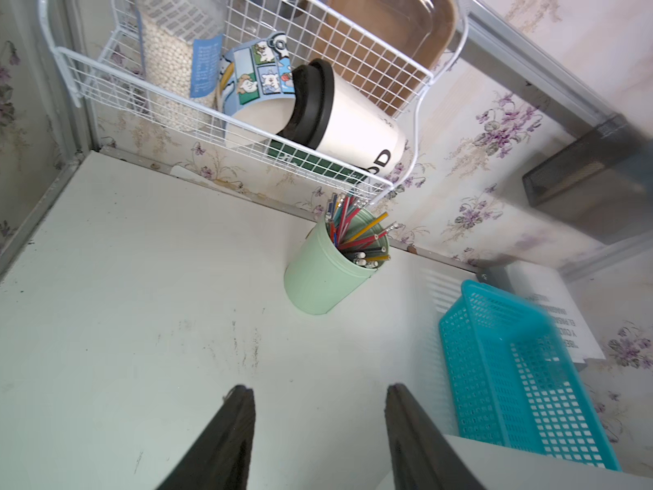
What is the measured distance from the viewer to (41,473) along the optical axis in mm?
251

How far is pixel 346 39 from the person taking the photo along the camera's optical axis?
0.848 feet

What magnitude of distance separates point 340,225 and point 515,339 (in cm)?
51.7

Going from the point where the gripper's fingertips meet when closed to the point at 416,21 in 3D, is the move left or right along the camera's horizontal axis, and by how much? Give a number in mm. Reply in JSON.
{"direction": "right", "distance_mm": 84}

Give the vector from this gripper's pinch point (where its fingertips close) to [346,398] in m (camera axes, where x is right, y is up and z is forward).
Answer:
(0.030, -0.165, 0.319)

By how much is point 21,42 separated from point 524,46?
1.955 ft

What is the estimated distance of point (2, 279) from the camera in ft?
1.003

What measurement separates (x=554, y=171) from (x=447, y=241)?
0.905 feet

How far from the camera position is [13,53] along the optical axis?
30.1 centimetres

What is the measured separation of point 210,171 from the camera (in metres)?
0.513

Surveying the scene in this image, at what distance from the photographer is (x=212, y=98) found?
0.245 meters

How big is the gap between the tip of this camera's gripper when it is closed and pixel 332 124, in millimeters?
218

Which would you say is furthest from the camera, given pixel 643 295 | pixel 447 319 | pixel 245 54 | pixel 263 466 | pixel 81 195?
pixel 643 295

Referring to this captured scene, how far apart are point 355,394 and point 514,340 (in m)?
0.429

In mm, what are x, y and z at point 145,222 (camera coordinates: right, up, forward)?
(-272, 32, 408)

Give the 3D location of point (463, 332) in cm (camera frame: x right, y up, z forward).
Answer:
(24.5, -14.6, 49.6)

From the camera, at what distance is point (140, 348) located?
331 millimetres

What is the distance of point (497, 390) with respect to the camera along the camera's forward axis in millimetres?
559

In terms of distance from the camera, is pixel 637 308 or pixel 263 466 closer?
pixel 263 466

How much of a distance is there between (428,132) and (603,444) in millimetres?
571

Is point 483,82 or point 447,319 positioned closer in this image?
point 483,82

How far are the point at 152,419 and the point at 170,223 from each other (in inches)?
9.80

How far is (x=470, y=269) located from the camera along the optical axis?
2.532 ft

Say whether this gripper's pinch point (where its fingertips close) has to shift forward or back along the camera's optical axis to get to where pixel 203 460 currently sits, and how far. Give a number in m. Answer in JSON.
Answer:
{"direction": "back", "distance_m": 0.032}

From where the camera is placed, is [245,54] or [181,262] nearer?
[245,54]

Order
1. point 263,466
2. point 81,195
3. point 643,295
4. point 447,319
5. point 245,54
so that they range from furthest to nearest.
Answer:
point 643,295, point 447,319, point 81,195, point 263,466, point 245,54

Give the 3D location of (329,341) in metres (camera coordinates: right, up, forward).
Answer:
(0.005, -0.146, 0.449)
